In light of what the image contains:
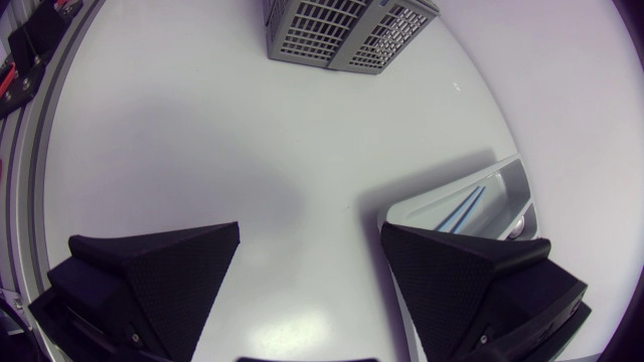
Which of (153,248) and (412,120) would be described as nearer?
(153,248)

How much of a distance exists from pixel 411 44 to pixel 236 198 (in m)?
0.400

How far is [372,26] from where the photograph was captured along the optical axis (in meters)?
0.177

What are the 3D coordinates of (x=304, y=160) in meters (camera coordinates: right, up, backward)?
(-0.007, 0.007, -0.188)

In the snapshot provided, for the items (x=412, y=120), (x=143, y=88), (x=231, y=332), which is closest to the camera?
(x=231, y=332)

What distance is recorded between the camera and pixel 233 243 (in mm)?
94

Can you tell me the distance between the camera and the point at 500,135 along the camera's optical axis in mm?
405

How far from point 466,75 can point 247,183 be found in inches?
21.71

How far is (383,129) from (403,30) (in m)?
0.110

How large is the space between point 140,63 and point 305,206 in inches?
8.26

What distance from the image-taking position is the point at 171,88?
164mm

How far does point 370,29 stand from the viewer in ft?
0.592

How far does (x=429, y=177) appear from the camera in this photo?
240mm

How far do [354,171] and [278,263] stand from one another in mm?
103

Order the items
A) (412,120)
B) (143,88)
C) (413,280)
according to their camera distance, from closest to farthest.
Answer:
(413,280), (143,88), (412,120)

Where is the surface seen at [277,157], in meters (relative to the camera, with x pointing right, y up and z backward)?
(-0.028, 0.010, -0.180)

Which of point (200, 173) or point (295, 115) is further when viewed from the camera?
point (295, 115)

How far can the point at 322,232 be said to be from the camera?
0.172 m

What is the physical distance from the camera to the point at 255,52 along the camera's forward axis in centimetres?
21.0

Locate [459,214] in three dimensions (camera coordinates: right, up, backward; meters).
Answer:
(0.183, -0.056, -0.240)

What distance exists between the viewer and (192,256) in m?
0.060
